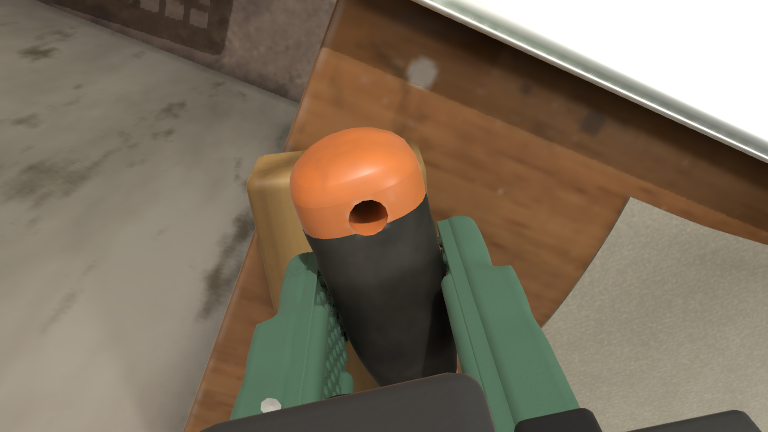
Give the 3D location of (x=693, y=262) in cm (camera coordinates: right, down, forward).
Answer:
(15.4, 2.3, 26.4)

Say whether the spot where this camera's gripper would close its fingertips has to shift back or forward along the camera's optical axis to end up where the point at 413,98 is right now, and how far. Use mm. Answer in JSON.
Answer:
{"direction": "forward", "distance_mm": 63}

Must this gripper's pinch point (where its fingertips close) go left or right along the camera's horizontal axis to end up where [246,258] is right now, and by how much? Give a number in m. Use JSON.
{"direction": "left", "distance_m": 0.067}

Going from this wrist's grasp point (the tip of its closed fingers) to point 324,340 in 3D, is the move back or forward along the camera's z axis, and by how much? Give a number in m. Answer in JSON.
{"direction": "back", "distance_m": 0.039}

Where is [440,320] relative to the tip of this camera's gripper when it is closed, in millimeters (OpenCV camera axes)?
(13, 10, -17)

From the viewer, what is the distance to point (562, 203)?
0.246 meters

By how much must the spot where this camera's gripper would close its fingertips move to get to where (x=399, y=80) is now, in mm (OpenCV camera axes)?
(5, -73, 60)

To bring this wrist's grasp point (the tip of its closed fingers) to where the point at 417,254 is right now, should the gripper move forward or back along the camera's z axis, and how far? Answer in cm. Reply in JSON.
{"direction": "back", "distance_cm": 3.0}

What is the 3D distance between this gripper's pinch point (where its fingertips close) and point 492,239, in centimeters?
10.8

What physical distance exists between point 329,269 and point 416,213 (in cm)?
2.5

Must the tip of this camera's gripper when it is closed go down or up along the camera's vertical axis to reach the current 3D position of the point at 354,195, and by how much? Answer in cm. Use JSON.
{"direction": "up", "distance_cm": 2.2}

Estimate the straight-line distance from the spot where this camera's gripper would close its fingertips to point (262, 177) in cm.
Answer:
7.3

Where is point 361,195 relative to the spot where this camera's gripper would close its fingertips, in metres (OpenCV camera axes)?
(-0.007, -0.022, -0.041)

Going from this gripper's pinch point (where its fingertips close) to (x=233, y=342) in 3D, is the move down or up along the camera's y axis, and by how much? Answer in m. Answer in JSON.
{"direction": "down", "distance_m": 0.048}

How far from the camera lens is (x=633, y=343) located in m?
0.285

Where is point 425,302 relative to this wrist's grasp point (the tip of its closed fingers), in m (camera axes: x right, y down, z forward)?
(0.009, 0.005, -0.022)

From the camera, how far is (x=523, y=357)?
9.5 cm

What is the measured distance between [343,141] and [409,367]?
64 millimetres

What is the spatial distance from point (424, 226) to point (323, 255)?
0.082 feet

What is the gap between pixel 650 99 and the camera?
217mm
